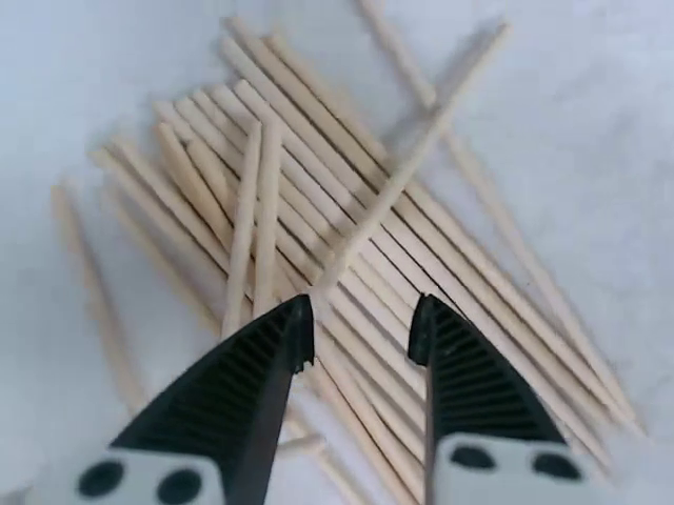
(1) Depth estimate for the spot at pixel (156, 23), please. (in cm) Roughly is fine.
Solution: The distance between the lens and the spot at pixel (156, 23) is 15 centimetres.
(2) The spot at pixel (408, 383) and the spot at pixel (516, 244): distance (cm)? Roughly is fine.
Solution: Between the spot at pixel (408, 383) and the spot at pixel (516, 244), the distance is 6 centimetres.
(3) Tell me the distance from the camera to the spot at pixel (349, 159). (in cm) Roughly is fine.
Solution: Looking through the camera, the spot at pixel (349, 159) is about 16 centimetres away.
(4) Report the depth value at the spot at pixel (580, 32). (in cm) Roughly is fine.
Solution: The depth of the spot at pixel (580, 32) is 16 centimetres.
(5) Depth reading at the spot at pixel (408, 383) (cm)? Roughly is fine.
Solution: The spot at pixel (408, 383) appears at a camera distance of 16 centimetres.
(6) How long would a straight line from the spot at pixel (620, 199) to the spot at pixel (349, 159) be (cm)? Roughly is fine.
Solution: In the real scene, the spot at pixel (620, 199) and the spot at pixel (349, 159) are separated by 9 centimetres, point to point.
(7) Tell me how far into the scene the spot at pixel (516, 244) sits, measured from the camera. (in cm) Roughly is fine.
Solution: The range from the camera to the spot at pixel (516, 244) is 16 centimetres.
